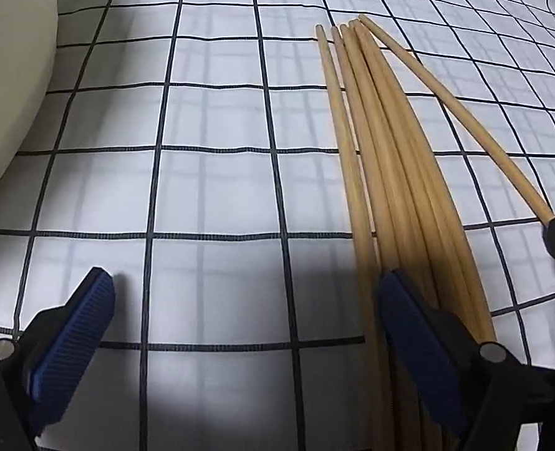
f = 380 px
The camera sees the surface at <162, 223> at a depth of 13.3 centimetres.
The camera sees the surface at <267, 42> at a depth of 19.0 centimetres.
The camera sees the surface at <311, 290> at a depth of 12.9 centimetres.
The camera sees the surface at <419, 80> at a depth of 19.2 centimetres.
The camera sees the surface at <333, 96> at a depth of 17.3 centimetres.
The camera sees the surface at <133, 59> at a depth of 17.2 centimetres.
